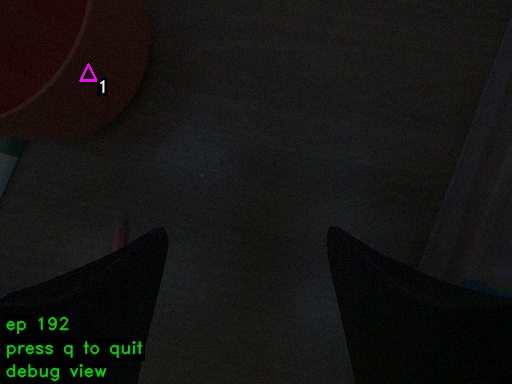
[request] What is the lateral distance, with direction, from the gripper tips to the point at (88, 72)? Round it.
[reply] Centering the tool tip on the point at (88, 72) calls for a sideways translation of 8 cm left.
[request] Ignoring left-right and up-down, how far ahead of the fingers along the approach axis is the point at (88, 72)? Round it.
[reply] In the pointing direction, the distance still to close between the jaws and the point at (88, 72) is 8 cm.
